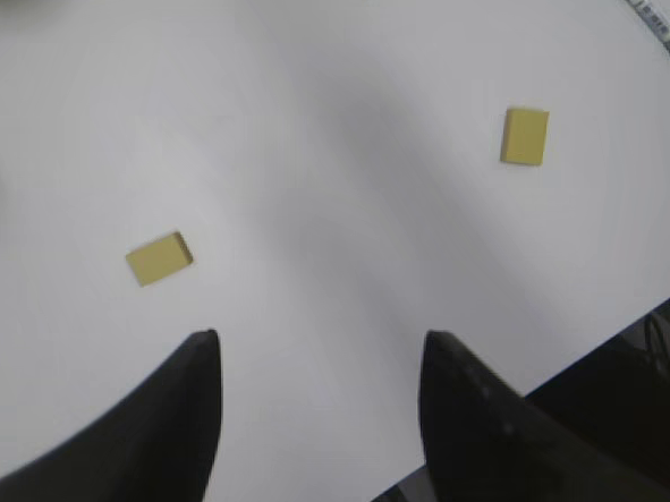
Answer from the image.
If a conveyor moved the yellow eraser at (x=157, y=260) sideways until it reached the gripper, would it carry the yellow eraser right or left in the camera image?
[A] right
[B] left
[A] right

Which side edge of the image, right or left, would the yellow eraser reach if pushed sideways along the longest route out?
[A] right
[B] left
[A] right

